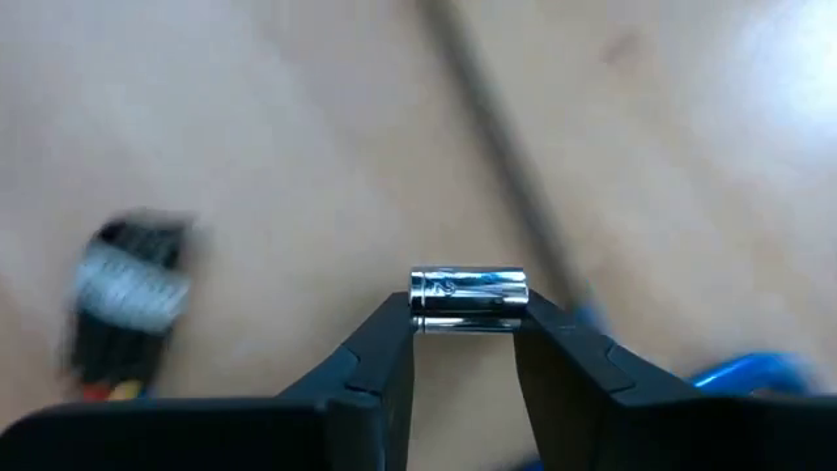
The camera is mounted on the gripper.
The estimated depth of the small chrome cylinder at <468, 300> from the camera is 9.6 cm.
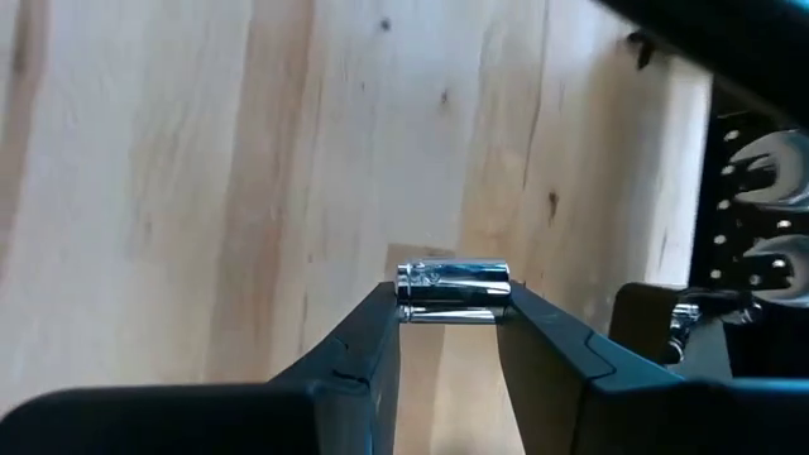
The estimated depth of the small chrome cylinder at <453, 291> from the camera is 9.4 cm.
